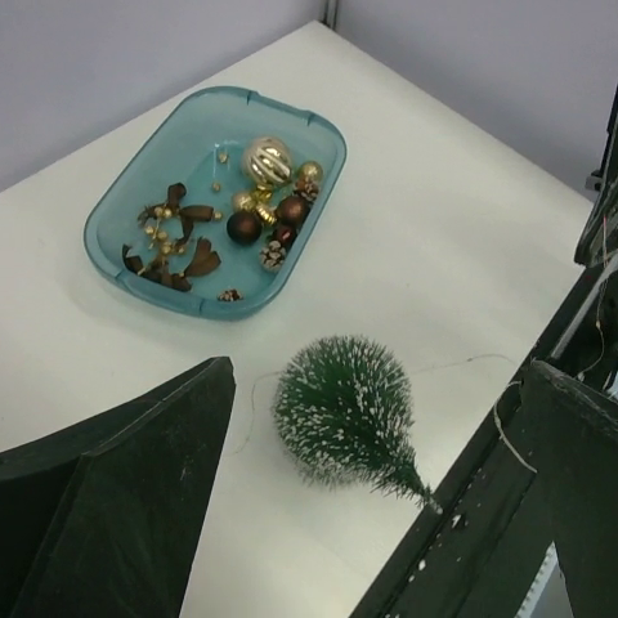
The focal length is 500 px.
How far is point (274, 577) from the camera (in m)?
0.522
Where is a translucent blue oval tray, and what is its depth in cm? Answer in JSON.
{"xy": [216, 121], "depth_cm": 76.3}
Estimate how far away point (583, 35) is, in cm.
77.4
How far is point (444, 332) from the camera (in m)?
0.703
